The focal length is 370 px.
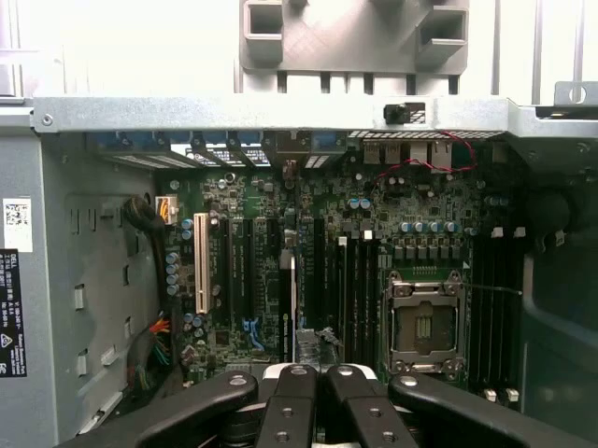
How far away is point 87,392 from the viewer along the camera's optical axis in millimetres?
213

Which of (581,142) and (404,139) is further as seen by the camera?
(404,139)

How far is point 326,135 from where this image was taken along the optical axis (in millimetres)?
202

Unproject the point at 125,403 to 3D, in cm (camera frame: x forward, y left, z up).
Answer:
(24.6, 11.7, -11.9)

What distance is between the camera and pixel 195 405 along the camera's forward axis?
8.9cm

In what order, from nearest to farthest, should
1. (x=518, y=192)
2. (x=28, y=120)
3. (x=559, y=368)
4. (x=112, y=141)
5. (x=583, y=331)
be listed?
1. (x=28, y=120)
2. (x=112, y=141)
3. (x=583, y=331)
4. (x=559, y=368)
5. (x=518, y=192)

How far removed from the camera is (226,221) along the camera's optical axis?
31.7 cm

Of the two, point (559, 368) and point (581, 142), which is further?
point (559, 368)

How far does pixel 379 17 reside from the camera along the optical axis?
1.078 feet

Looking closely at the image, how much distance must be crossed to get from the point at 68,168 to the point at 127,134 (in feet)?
0.12

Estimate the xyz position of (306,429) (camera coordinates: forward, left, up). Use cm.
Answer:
(7.8, -0.2, -4.3)

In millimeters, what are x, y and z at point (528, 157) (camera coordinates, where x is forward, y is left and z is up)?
(270, -170, 53)

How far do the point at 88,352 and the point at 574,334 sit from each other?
13.33 inches

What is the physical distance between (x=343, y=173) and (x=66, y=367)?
0.24m

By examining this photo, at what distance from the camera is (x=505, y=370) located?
1.108ft

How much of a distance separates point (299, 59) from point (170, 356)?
0.926 feet

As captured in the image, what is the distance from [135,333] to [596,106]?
329 mm

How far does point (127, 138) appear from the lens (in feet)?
0.68

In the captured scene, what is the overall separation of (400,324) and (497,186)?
0.15m

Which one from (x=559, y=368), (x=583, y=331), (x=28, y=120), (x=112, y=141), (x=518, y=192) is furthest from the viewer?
(x=518, y=192)

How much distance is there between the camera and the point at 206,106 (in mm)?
169

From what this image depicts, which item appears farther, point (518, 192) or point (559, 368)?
point (518, 192)

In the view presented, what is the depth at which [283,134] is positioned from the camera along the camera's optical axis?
0.686 feet
